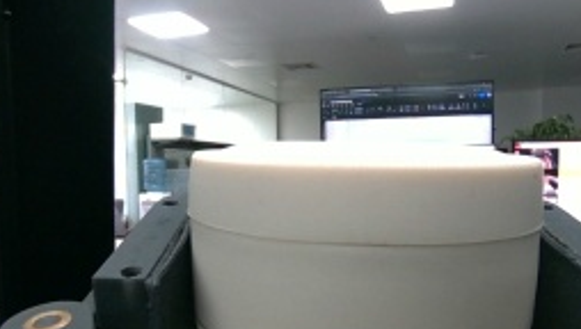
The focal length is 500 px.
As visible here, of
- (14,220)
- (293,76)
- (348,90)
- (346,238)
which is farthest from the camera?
(293,76)

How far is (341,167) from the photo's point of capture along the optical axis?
62 millimetres

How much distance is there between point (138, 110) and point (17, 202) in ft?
12.118

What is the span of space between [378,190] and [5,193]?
1.468 m

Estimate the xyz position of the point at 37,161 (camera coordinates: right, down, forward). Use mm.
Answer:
(-681, -8, 1360)

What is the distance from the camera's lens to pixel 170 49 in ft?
16.759

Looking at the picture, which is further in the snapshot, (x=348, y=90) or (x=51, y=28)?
(x=348, y=90)

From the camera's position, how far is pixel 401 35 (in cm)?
460.3

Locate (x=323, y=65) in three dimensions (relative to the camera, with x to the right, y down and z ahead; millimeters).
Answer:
(364, -1073, 5460)

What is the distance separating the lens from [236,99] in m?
5.953

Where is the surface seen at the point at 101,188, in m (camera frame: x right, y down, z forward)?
(-0.524, 0.068, 1.397)

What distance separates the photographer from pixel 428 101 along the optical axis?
4263mm

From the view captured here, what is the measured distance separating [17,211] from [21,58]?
410 mm

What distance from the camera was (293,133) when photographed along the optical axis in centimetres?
616.9

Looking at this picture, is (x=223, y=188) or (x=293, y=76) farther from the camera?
(x=293, y=76)

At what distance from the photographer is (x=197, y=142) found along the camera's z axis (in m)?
5.264

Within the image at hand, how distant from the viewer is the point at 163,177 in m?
4.886

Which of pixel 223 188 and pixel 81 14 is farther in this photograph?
pixel 81 14

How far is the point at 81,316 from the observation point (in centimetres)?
7.1

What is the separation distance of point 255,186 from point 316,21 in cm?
444.3

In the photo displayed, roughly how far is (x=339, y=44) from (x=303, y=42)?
0.354 metres

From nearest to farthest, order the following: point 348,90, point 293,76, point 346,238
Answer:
1. point 346,238
2. point 348,90
3. point 293,76

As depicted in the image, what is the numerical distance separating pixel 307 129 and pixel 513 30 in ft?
8.459
